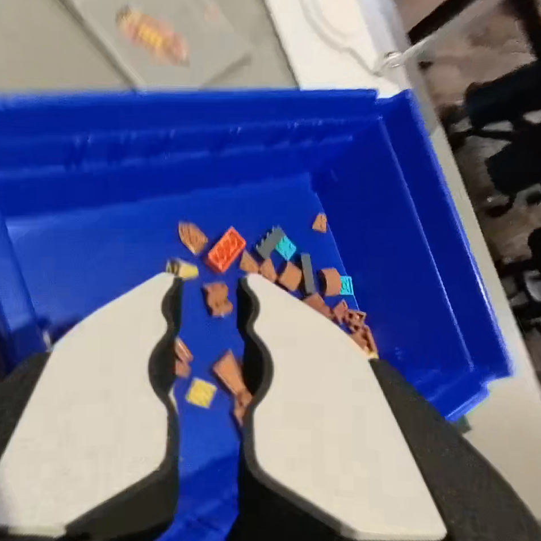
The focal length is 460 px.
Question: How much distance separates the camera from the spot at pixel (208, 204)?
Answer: About 0.342 meters

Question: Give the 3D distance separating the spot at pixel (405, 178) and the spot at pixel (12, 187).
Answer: About 0.267 meters

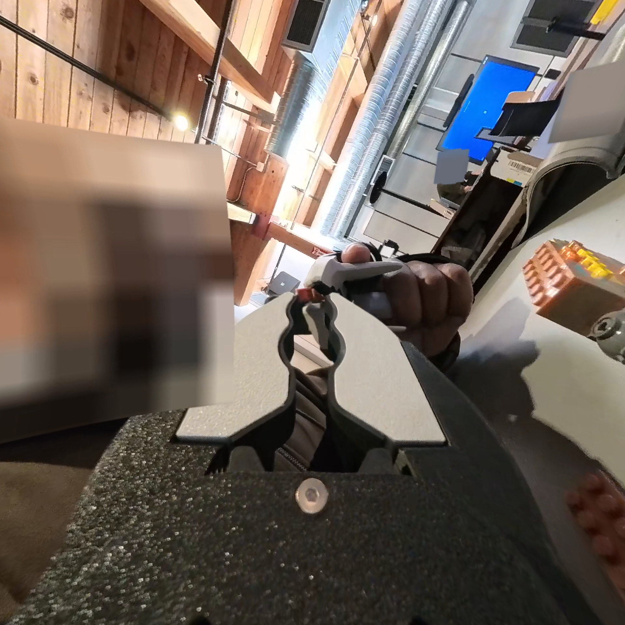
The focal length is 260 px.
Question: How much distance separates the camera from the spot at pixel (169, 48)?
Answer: About 2.137 meters

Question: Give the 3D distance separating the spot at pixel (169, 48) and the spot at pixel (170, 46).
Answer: About 0.022 meters

